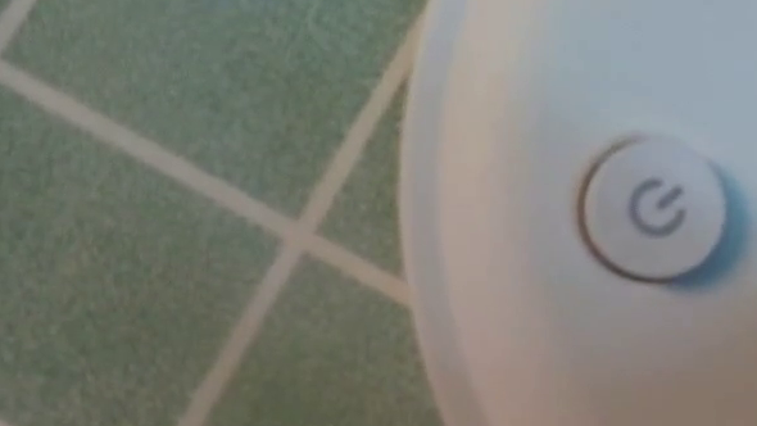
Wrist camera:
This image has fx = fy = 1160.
Input: Let me know whether the round power button at column 657, row 209 exceeds 1.1 inches in width. (Y/N)
Output: N
